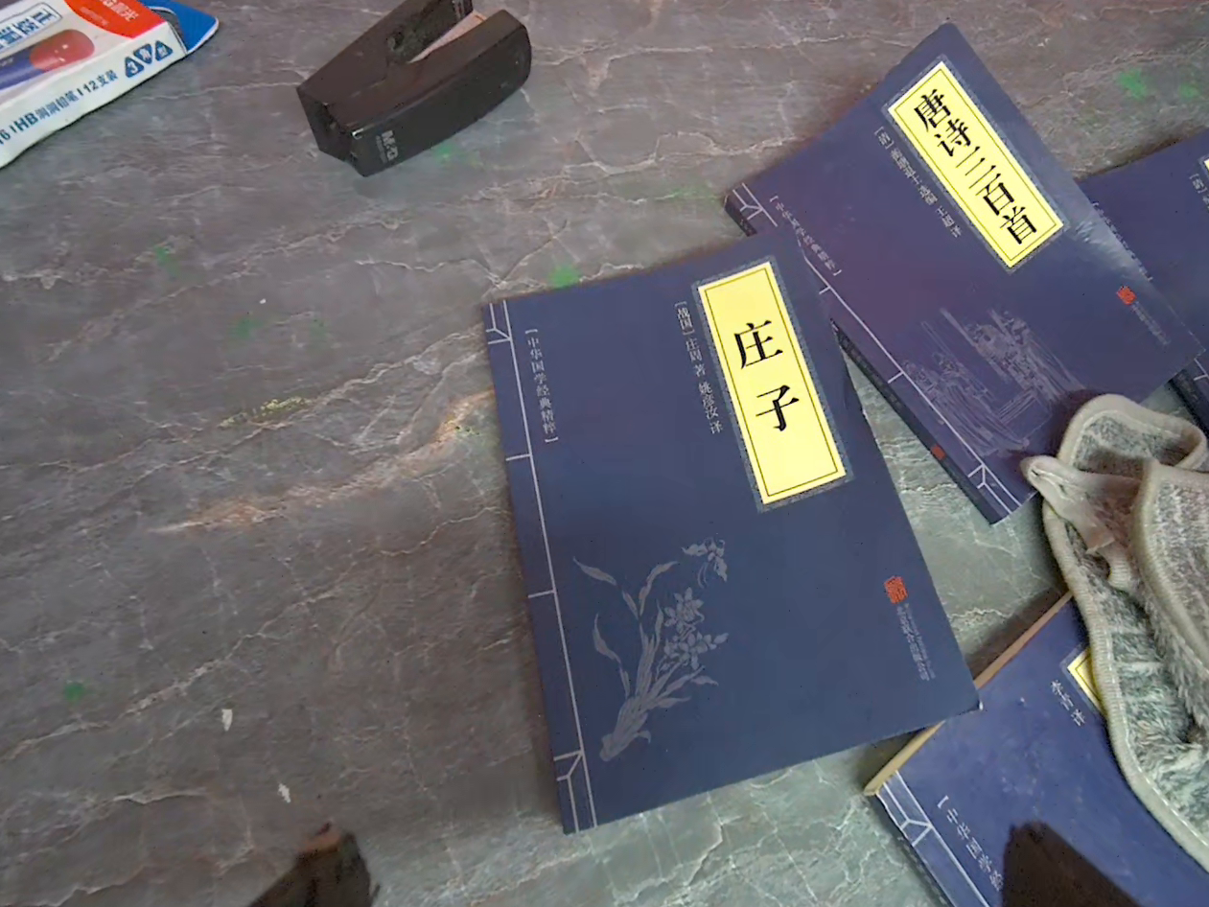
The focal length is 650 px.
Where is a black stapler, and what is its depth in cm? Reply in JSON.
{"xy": [435, 64], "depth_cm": 28.4}
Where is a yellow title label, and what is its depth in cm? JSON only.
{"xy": [934, 112], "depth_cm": 30.5}
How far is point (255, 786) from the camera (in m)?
0.195
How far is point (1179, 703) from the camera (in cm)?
22.9
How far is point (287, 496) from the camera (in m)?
0.230
